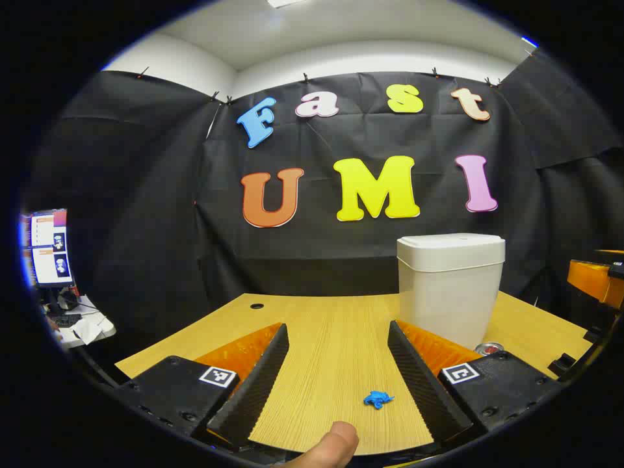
Prompt: Depth-wise, the table at (329, 324) or point (247, 205): which comes first?
Response: The table at (329, 324)

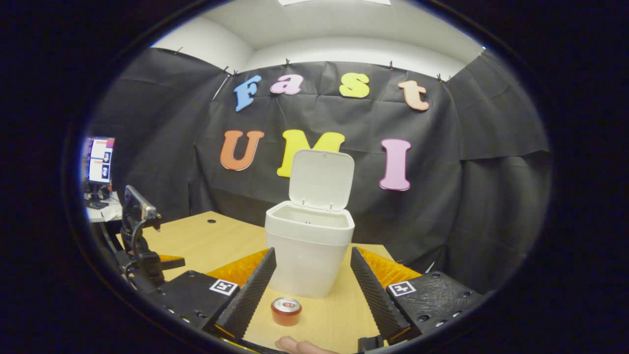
Prompt: Depth-wise, point (263, 246) or the bin at (308, 248): which comes first?
Response: The bin at (308, 248)

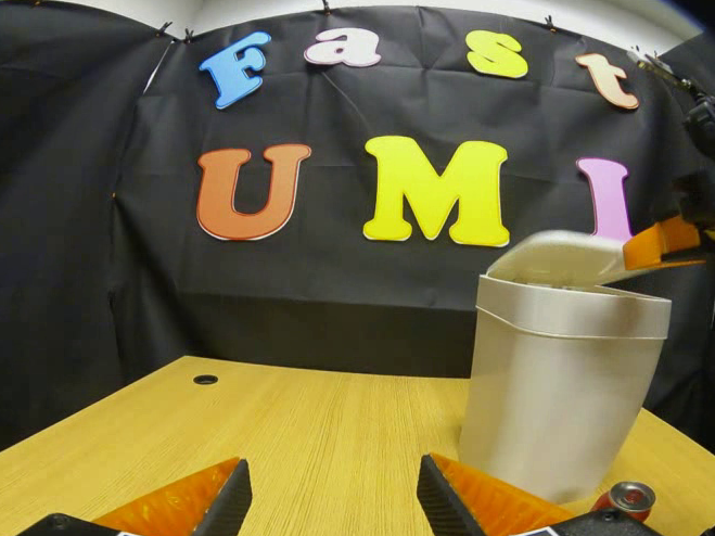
Prompt: Depth-wise, the wooden table at (298, 434) or the white desktop bin at (552, 400): which comes first?
Response: The white desktop bin

